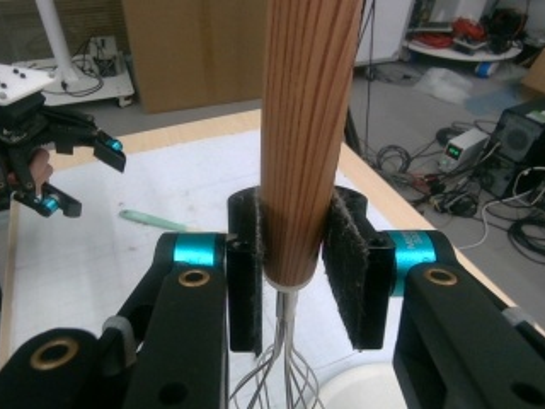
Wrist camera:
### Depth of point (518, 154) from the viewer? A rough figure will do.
Its depth is about 58 in.

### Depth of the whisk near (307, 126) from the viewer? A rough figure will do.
Its depth is about 3 in.

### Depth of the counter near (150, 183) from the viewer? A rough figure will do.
Its depth is about 23 in.

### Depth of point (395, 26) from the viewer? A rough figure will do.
Its depth is about 94 in.

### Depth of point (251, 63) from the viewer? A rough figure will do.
Its depth is about 81 in.

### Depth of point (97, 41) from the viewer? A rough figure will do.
Its depth is about 85 in.

